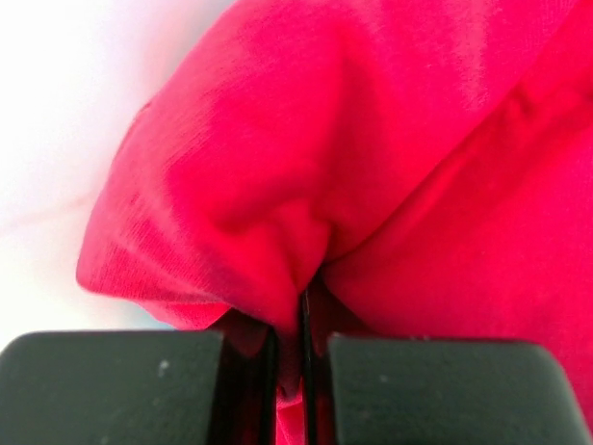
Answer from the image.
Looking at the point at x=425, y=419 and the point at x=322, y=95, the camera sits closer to the point at x=425, y=419.
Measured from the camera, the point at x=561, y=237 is 13 cm away.
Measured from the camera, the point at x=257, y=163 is 9 cm away.
